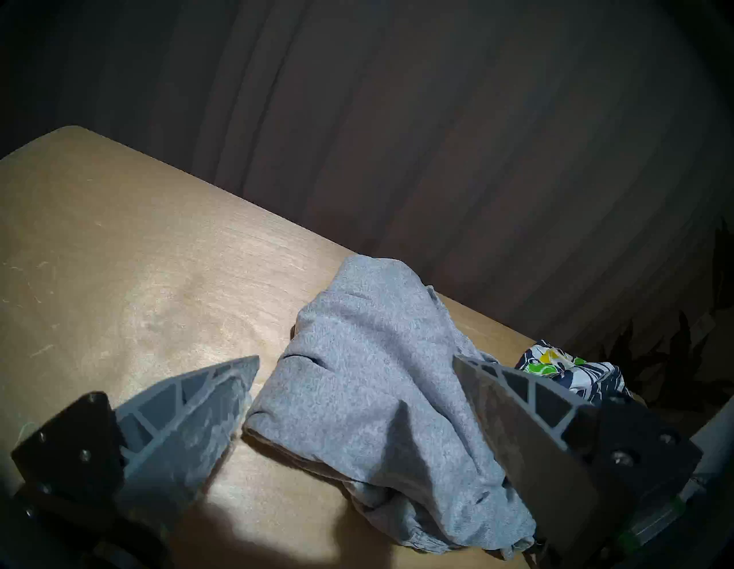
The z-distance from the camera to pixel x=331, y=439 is 13.0 centimetres.
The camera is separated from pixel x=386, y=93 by 67.0 centimetres.
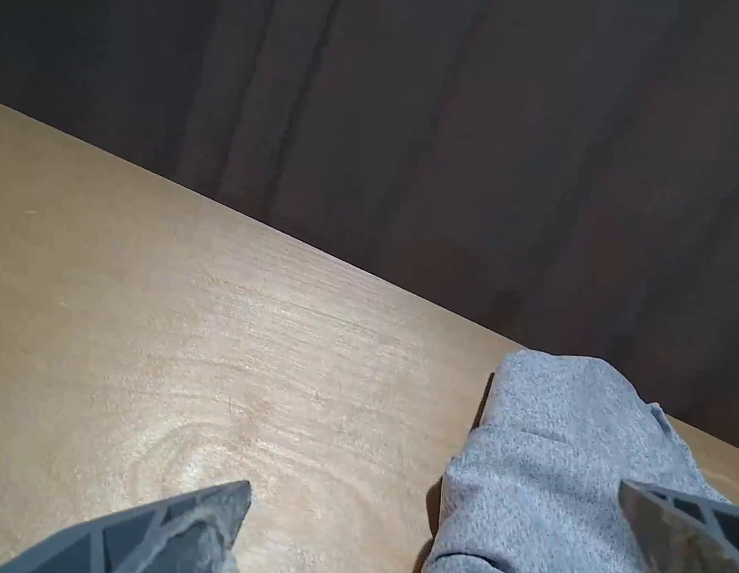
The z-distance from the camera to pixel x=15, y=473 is 16.7 centimetres.
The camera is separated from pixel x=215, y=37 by 80.1 centimetres.
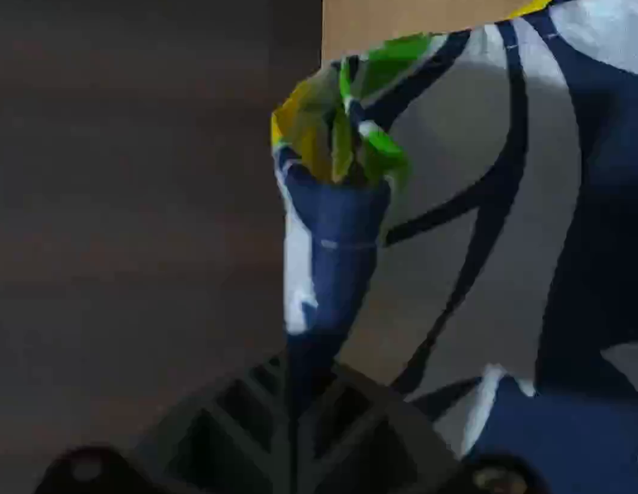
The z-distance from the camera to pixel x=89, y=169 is 70.3 centimetres.
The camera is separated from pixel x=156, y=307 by 78.8 centimetres.
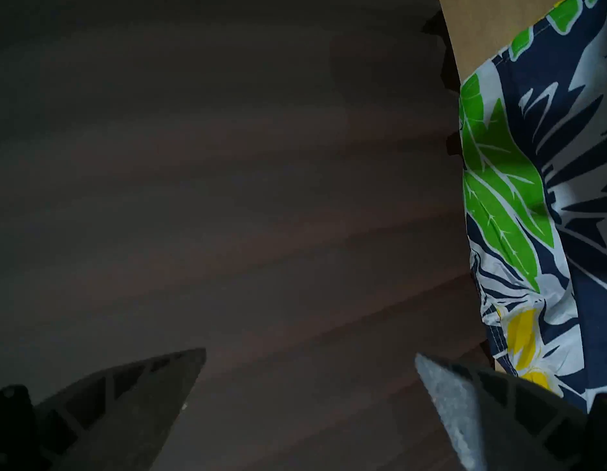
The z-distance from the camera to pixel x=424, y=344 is 94.4 centimetres.
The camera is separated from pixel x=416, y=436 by 91.3 centimetres.
